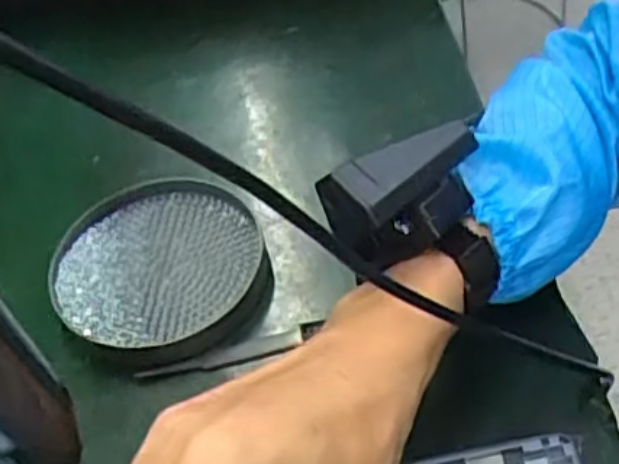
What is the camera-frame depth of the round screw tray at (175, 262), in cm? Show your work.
Opposite edges: (48, 276), (273, 276)
Physical size across the line of sight ≈ 12.5 cm
Size in the image = 273 − 48 = 225 px
Focal length ≈ 820 px
Distance = focal length × physical size / size in the image = 820 × 12.5 / 225 = 45.6 cm
